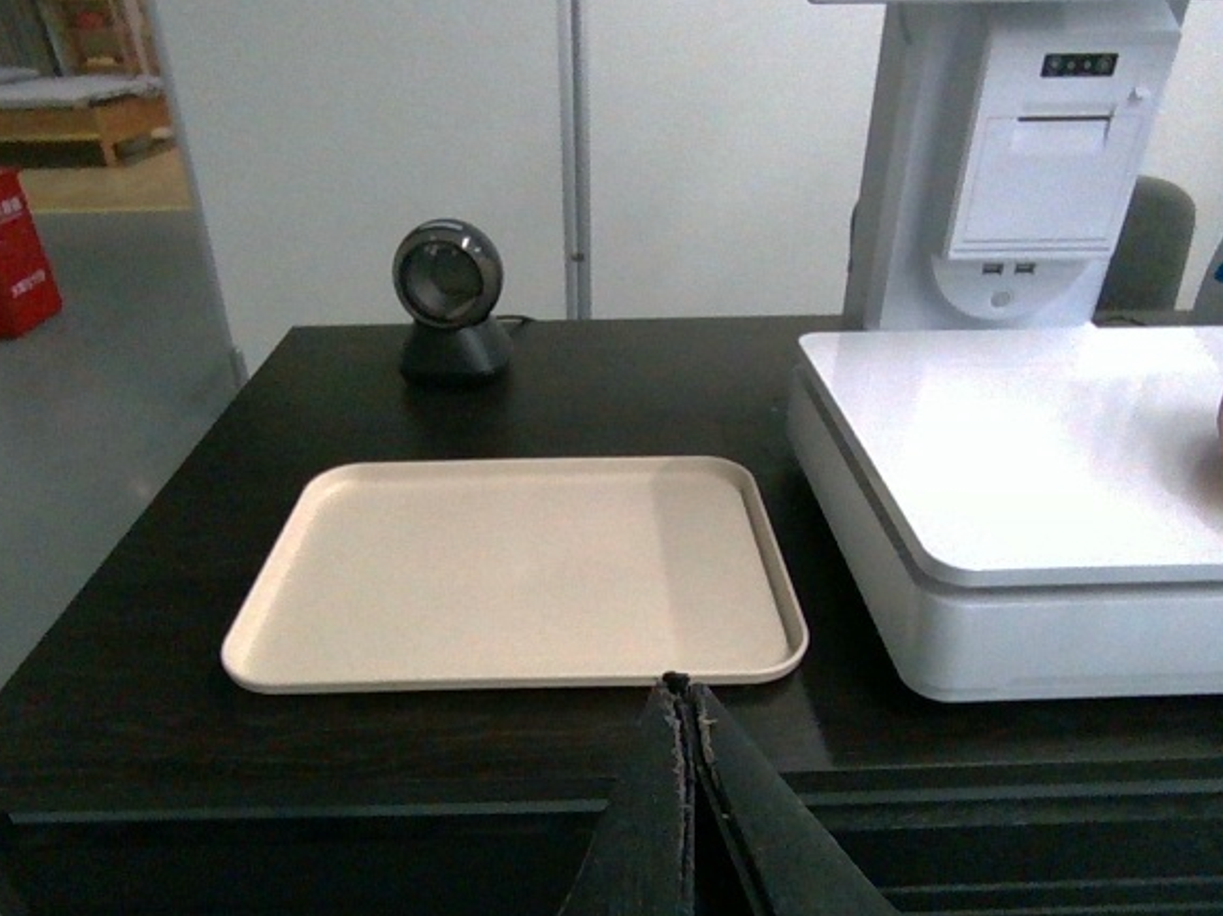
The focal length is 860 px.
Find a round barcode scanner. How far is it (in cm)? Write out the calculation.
Pixel: (446, 265)
Edge pixels: (445, 219), (456, 385)
Apparent size = √((456 - 445)² + (385 - 219)²) = 166 px
Physical size ≈ 13.4 cm
Depth = focal length × physical size / apparent size = 860 × 13.4 / 166 = 69.4 cm
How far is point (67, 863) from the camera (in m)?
0.40
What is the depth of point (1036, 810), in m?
0.39
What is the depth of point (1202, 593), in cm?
36.9
